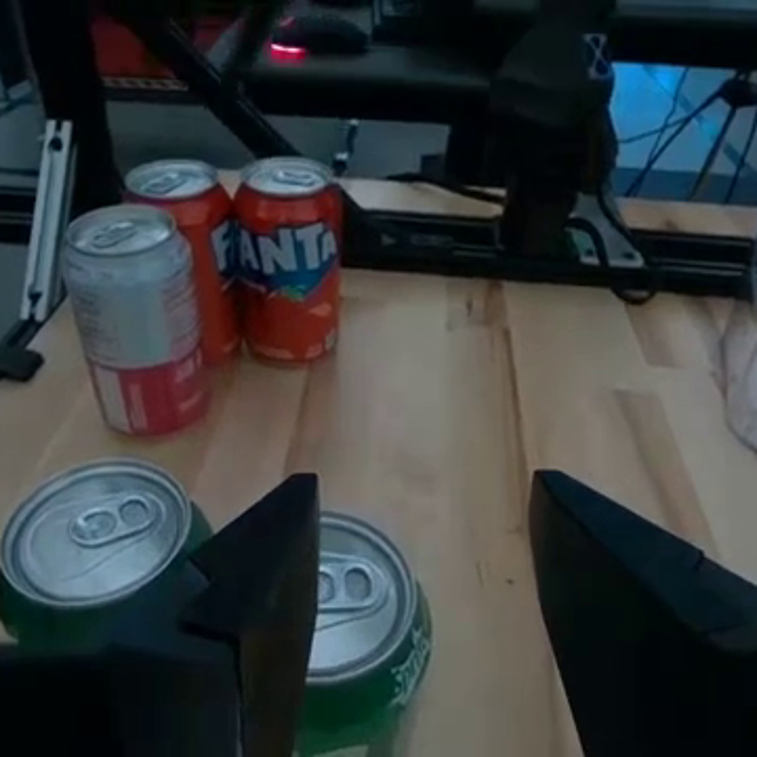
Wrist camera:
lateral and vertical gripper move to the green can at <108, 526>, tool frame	left: 8 centimeters; down: 5 centimeters
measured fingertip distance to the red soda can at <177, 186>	33 centimeters
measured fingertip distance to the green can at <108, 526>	12 centimeters
